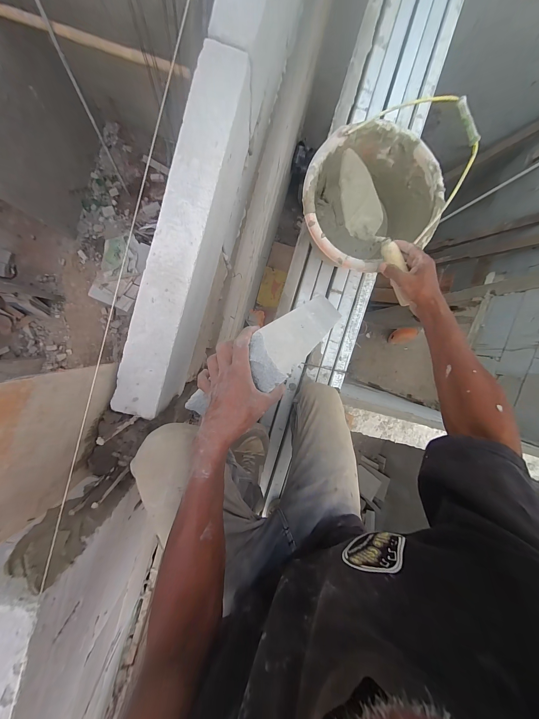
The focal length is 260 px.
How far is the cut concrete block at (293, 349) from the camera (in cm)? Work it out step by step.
Edges: (331, 303), (253, 380)
Actual size ~ 20.1 cm
Size in the image = sqrt((331 - 253)**2 + (380 - 303)**2) = 110 px
Depth = focal length * actual size / size in the image = 260 * 20.1 / 110 = 47.5 cm
